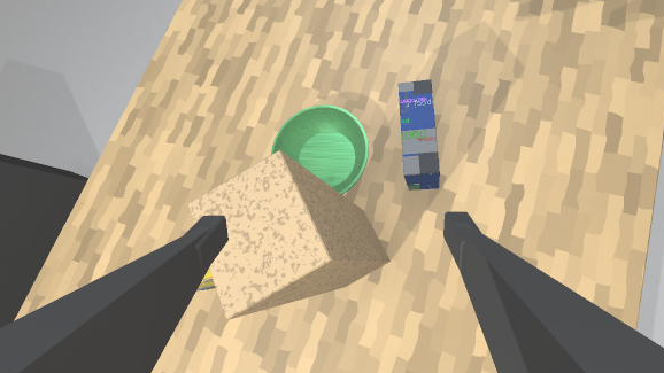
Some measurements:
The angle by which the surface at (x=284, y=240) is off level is 0 deg.
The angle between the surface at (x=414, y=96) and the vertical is 90 deg.
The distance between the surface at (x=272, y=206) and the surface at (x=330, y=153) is 27.1 cm.
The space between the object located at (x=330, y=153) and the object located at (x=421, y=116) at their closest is 4.3 cm.
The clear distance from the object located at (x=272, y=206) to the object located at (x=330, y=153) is 2.1 cm.
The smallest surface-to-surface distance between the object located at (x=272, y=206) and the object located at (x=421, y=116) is 6.1 cm.
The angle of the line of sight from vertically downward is 20 deg.
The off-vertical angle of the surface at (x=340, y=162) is 90 deg.
